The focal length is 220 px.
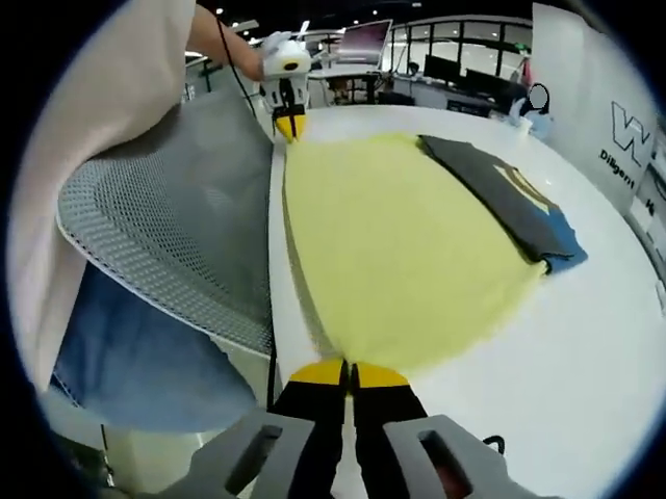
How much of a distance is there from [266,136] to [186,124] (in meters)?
0.250

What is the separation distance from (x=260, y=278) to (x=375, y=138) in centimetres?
33.1

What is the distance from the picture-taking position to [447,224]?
0.692ft

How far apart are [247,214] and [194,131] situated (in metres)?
0.121

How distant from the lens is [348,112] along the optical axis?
1.759 feet

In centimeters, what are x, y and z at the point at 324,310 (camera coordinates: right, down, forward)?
(-1.5, 3.7, 15.9)

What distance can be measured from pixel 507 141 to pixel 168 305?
815 millimetres

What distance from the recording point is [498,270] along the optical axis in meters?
0.173

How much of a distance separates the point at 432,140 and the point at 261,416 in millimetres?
436

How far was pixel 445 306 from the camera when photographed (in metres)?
0.153

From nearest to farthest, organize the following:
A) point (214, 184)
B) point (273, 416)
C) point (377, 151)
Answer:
point (273, 416)
point (214, 184)
point (377, 151)

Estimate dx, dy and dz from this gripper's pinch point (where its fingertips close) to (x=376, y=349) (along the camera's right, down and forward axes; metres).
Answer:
(0.009, 0.002, 0.005)

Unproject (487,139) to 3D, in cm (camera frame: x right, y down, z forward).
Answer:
(39.6, -33.4, 45.0)

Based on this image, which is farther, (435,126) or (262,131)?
(435,126)

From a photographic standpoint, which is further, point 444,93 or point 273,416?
point 444,93

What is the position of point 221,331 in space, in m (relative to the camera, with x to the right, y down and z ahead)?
(-0.077, 0.044, 0.117)

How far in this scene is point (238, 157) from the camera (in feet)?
0.822

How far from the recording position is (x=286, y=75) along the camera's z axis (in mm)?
261

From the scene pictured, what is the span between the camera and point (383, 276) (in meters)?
0.172

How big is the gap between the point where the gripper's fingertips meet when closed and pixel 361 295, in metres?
0.045

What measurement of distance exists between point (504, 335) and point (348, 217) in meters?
0.183

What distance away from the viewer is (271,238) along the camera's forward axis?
215mm

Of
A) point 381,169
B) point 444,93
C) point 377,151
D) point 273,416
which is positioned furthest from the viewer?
point 444,93

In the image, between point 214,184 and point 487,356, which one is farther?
point 214,184

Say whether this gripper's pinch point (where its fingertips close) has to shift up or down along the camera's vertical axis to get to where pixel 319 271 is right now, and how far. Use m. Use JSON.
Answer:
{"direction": "up", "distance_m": 0.046}

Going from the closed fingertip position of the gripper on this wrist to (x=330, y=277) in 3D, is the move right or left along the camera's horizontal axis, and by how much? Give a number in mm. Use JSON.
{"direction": "left", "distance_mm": 23}

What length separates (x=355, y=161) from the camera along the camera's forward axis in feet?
0.996
